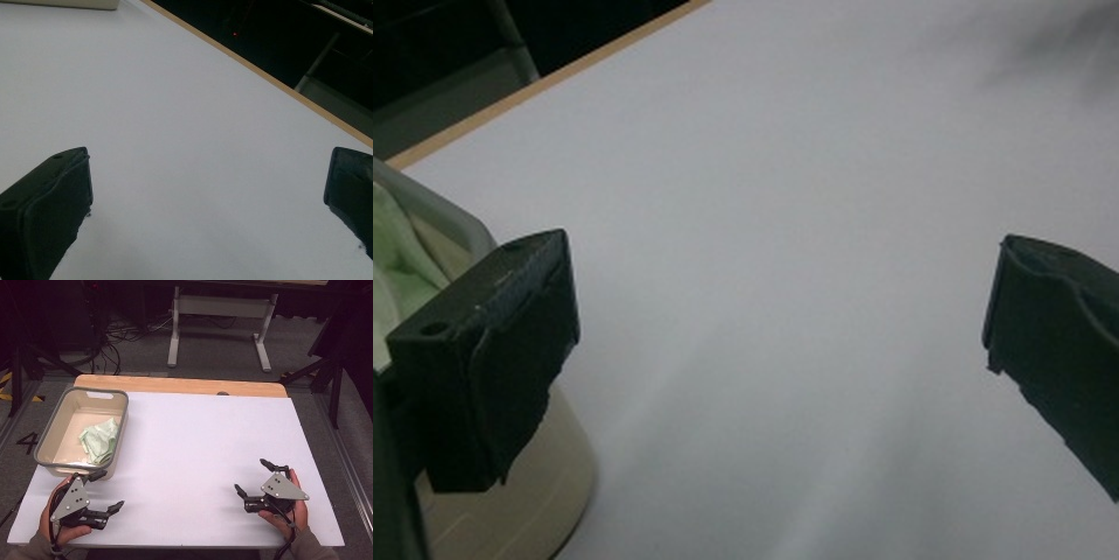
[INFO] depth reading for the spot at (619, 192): 30 cm.
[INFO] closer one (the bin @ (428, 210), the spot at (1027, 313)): The spot at (1027, 313).
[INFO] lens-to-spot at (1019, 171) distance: 25 cm.
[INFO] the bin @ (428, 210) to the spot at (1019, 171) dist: 25 cm.
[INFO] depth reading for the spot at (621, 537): 15 cm.
